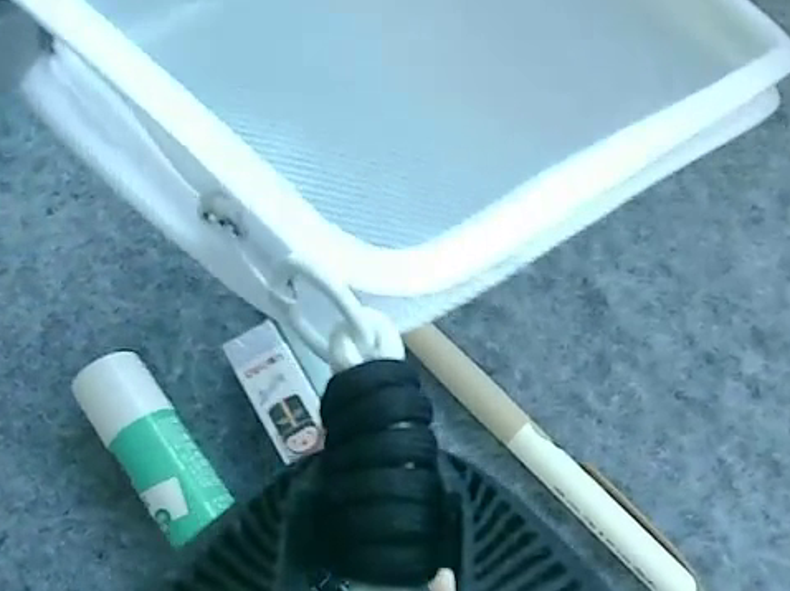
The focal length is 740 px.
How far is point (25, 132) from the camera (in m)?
0.243
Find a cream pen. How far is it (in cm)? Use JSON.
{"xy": [564, 487], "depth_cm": 20.3}
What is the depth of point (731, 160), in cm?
24.8
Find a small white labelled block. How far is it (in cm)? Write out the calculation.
Location: (275, 388)
Edge pixels: (253, 405), (306, 377)
Span in pixels = sqrt((306 - 253)^2 + (405 - 377)^2) = 60 px
Real span ≈ 1.6 cm
Distance = focal length * real span / span in pixels = 740 * 1.6 / 60 = 19.7 cm
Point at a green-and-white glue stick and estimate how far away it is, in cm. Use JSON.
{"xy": [151, 448], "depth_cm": 19.3}
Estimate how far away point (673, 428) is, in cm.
21.6
